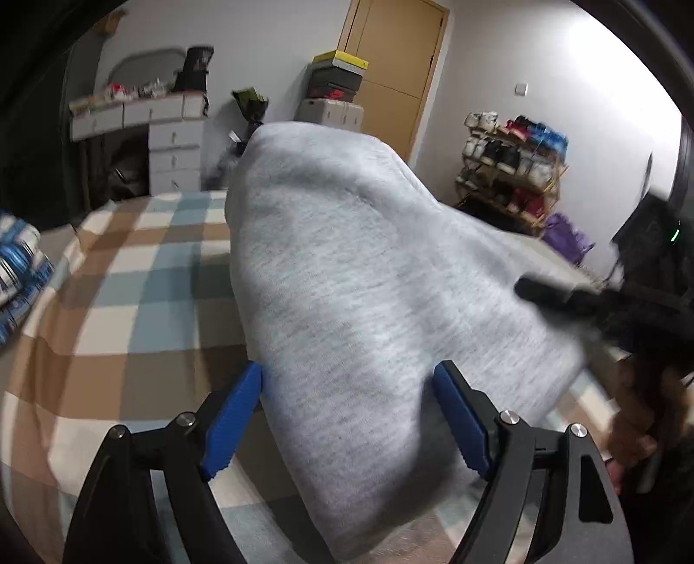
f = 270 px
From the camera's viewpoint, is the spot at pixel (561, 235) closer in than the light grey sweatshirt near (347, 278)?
No.

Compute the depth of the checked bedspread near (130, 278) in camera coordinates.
0.221m.

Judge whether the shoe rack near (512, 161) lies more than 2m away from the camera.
No.

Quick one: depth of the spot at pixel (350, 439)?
0.092m.

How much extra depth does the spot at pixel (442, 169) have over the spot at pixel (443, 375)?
1.899m.

